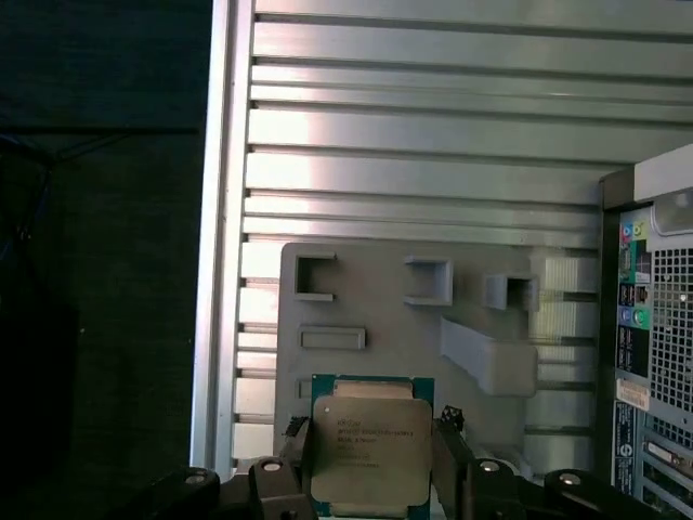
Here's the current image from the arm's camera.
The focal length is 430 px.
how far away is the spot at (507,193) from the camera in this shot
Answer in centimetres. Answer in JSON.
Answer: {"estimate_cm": 38}
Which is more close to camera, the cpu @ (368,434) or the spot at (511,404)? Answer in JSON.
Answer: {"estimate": "cpu @ (368,434)"}
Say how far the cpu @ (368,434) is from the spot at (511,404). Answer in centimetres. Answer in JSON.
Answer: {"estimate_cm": 27}
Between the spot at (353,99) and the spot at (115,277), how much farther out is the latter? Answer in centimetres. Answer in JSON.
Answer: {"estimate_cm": 83}
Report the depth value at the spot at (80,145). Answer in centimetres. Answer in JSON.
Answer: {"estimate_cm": 114}
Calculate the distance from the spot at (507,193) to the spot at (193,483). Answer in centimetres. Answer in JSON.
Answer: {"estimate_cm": 35}
